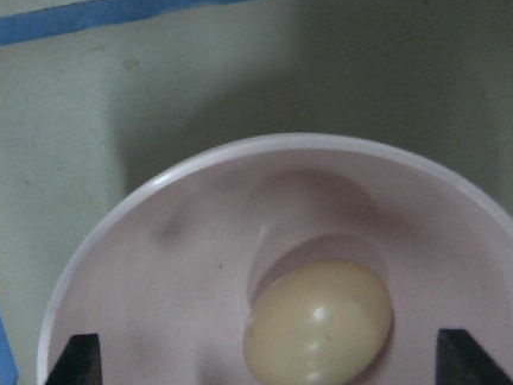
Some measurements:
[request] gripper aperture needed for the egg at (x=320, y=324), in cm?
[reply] about 5.7 centimeters
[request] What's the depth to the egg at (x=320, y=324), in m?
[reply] about 0.191 meters
